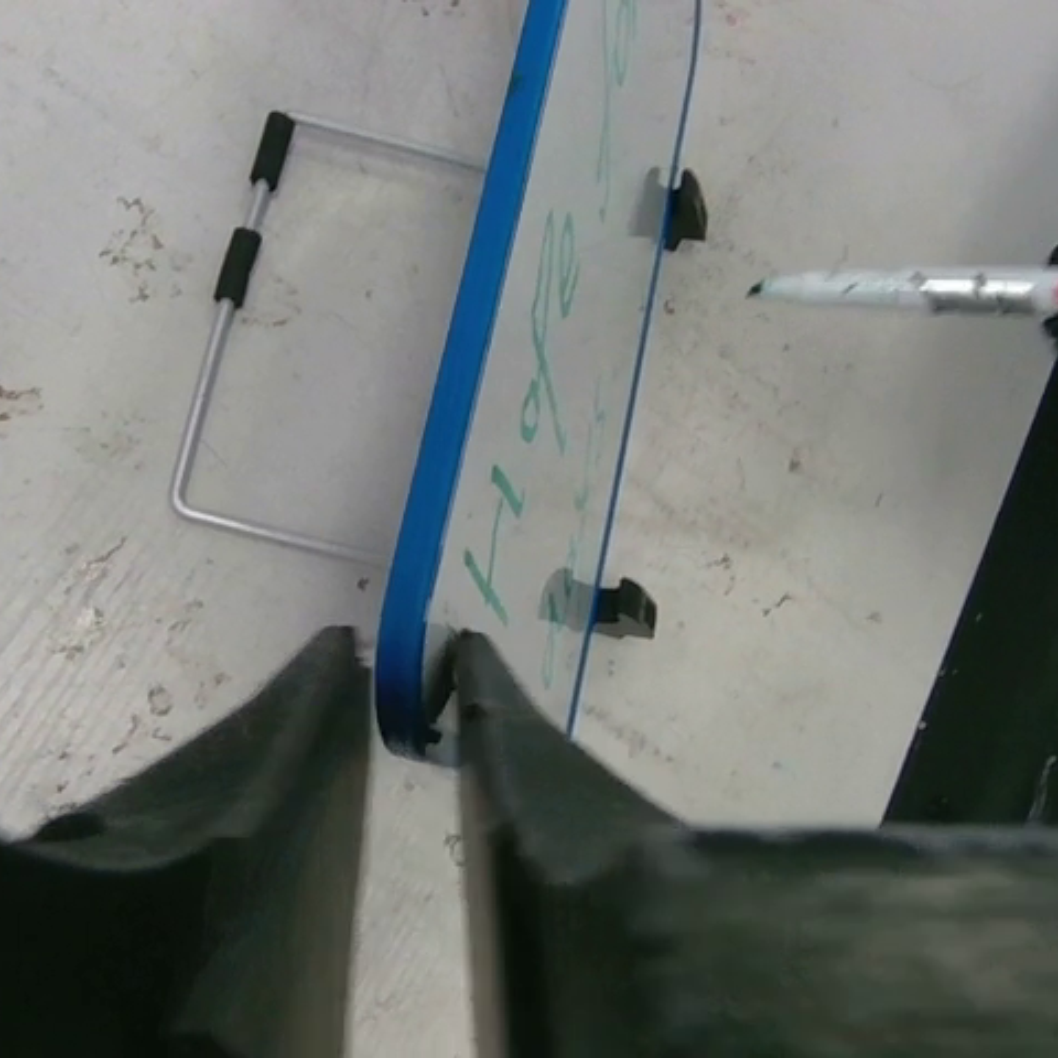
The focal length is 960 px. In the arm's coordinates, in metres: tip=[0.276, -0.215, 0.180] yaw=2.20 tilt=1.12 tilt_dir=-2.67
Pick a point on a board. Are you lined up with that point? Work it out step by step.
Board: pixel (503, 530)
Spot straight below the gripper: (405, 648)
Error right in the image ≈ 0.015 m
Error up in the image ≈ 0.019 m
Image right, in the arm's axes = (cos(yaw), sin(yaw)) = (cos(2.20), sin(2.20)) = (-0.589, 0.808)
Image up, in the arm's axes = (-sin(yaw), cos(yaw)) = (-0.808, -0.589)
Move = error right × image right + error up × image up = 0.015 × (-0.589, 0.808) + 0.019 × (-0.808, -0.589) = (-0.024, 0.001) m
New position = tip + move = (0.276, -0.215) + (-0.024, 0.001) = (0.252, -0.214) m
Length of the move = √((-0.024)² + 0.001²) = 0.024 m
Lined up (within 0.02 m)? 0.024 ≥ 0.02, so no
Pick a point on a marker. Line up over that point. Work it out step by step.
Marker: pixel (997, 292)
Spot straight below the gripper: (405, 648)
Error right in the image ≈ 0.136 m
Error up in the image ≈ 0.085 m
Image right, in the arm's axes = (cos(yaw), sin(yaw)) = (cos(2.20), sin(2.20)) = (-0.589, 0.808)
Image up, in the arm's axes = (-sin(yaw), cos(yaw)) = (-0.808, -0.589)
Move = error right × image right + error up × image up = 0.136 × (-0.589, 0.808) + 0.085 × (-0.808, -0.589) = (-0.149, 0.060) m
New position = tip + move = (0.276, -0.215) + (-0.149, 0.060) = (0.127, -0.155) m
Length of the move = √((-0.149)² + 0.060²) = 0.161 m
Lined up already (within 0.02 m)? 0.161 ≥ 0.02, so no
